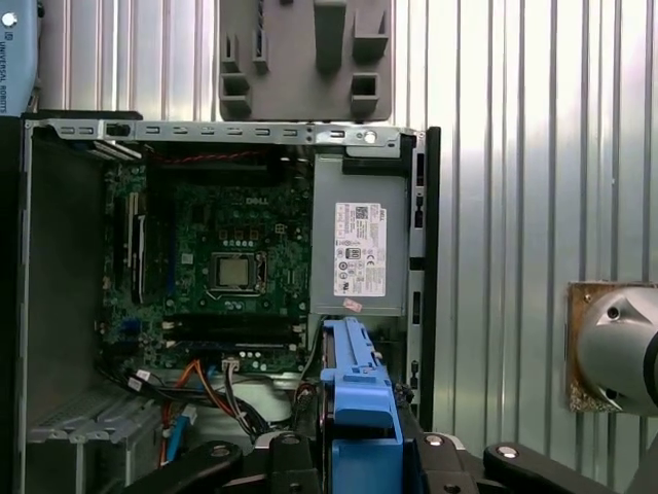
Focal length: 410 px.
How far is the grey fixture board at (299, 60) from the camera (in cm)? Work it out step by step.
True size ≈ 20.2 cm
Edges: (219, 60), (391, 60)
Apparent size = 391 - 219 = 172 px
Depth = focal length * true size / apparent size = 410 * 20.2 / 172 = 48.2 cm
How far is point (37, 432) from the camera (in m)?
0.34
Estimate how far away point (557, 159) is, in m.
0.50
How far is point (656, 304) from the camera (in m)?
0.44
